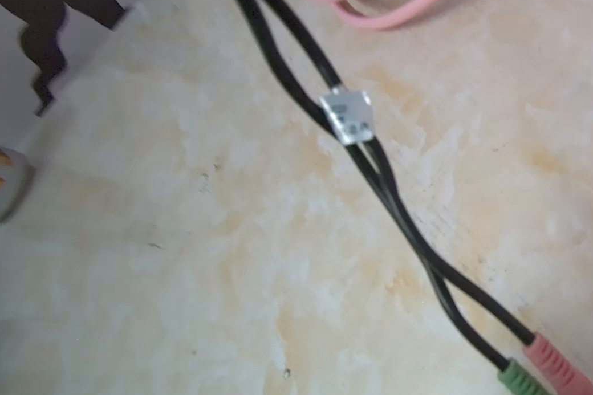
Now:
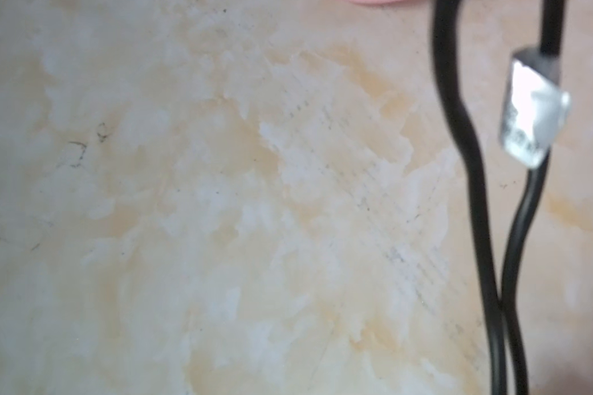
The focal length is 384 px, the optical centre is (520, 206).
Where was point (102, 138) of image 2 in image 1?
[217, 167]
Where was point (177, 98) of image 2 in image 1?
[263, 129]
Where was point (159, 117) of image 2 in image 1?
[252, 145]
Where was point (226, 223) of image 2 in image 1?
[298, 213]
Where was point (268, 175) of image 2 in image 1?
[325, 173]
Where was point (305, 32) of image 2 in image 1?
[346, 61]
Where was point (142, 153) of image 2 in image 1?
[242, 173]
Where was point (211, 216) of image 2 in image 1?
[288, 210]
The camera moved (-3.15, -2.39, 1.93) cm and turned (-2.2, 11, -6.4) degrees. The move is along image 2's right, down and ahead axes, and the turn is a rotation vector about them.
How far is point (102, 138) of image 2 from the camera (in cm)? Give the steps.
In image 1: (217, 167)
Lens distortion: small
Without the rotation = (217, 167) rotated by (2.2, -11, 6.4) degrees = (80, 97)
Parallax in y = 97 − 138 = -41 px
Pixels from centre = 97 − 206 = -109 px
Depth = (focal length × move down − pixels from centre × move ahead) ÷ parallax = (384 × (-2.39) − (-109) × 1.93) ÷ (-41) = (-917.76 − (-210.37)) ÷ (-41) = -707.39 ÷ (-41) = 17.3 cm
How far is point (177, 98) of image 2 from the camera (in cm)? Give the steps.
In image 1: (263, 129)
Lens distortion: small, but non-square pixels can throw off triangulation
Estimated depth ≈ 17.2 cm
